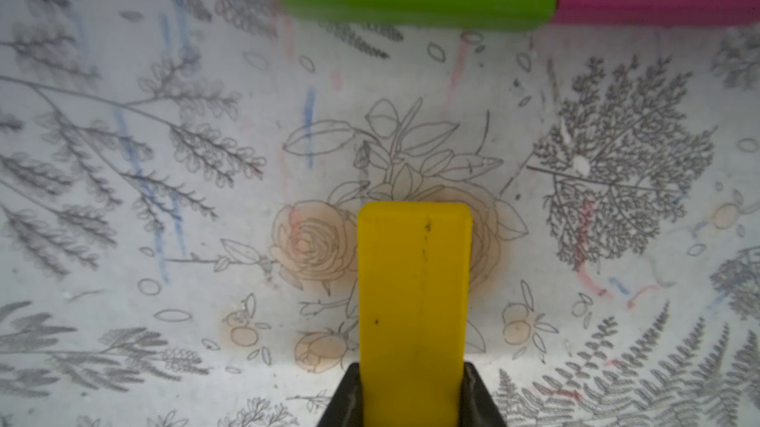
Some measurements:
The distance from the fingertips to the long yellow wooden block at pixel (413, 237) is 49 mm.
